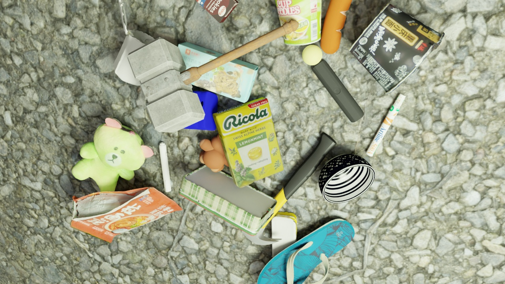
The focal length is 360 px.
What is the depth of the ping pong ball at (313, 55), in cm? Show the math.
Edges: (312, 44), (312, 65)
Actual span across the view ≈ 4.3 cm
Span in the image = 65 - 44 = 21 px
Distance = focal length × actual span / span in the image = 360 × 4.3 / 21 = 73.7 cm
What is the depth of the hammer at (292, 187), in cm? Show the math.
Edges: (334, 140), (253, 243)
Actual span across the view ≈ 30.4 cm
Span in the image = √((334 - 253)² + (243 - 140)²) = 131 px
Distance = focal length × actual span / span in the image = 360 × 30.4 / 131 = 83.5 cm
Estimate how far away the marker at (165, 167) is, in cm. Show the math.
Edges: (162, 141), (168, 192)
Actual span across the view ≈ 12.7 cm
Span in the image = √((168 - 162)² + (192 - 141)²) = 51 px
Distance = focal length × actual span / span in the image = 360 × 12.7 / 51 = 89.6 cm
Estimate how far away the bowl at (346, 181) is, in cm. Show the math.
Edges: (318, 178), (374, 178)
Actual span across the view ≈ 12.2 cm
Span in the image = 374 - 318 = 56 px
Distance = focal length × actual span / span in the image = 360 × 12.2 / 56 = 78.4 cm
